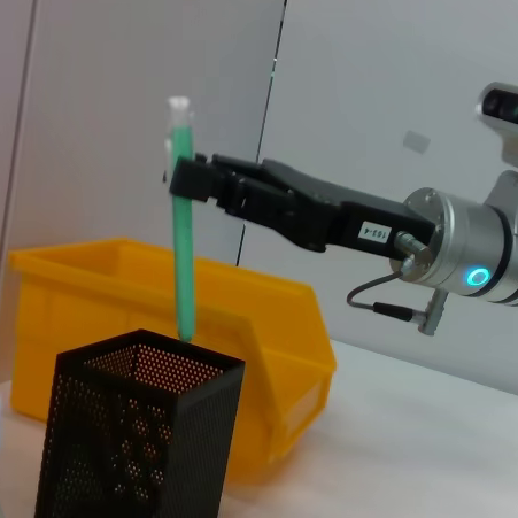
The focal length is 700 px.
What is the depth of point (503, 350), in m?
0.829
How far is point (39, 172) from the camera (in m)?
0.561
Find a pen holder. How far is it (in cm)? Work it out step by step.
Position in the image: (144, 403)
Edge pixels: (49, 418), (230, 443)
Span in pixels = sqrt((230 - 49)^2 + (443 - 418)^2) = 183 px
True span: about 9.5 cm
Distance = focal length * true span / span in pixels = 700 * 9.5 / 183 = 36.3 cm
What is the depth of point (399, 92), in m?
0.844
